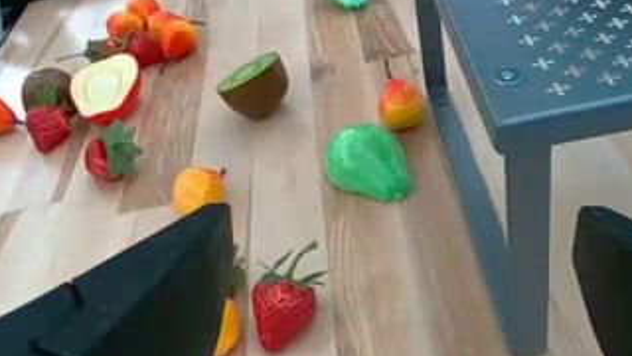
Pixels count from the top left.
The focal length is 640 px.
**I'd like the distance from the camera to pixel column 6, row 38. Answer in inches.**
27.0 inches

**Camera-to-pixel column 526, row 46 range (inches)?**
8.7 inches

**Of the two, pixel column 378, row 321 and pixel column 476, row 44, which one is farther back?**
Pixel column 378, row 321

**Say the depth of pixel column 52, row 313. Answer in inches.**
2.7 inches

**How far is pixel column 520, row 89 located from pixel column 565, row 240 (inches)?**
6.0 inches

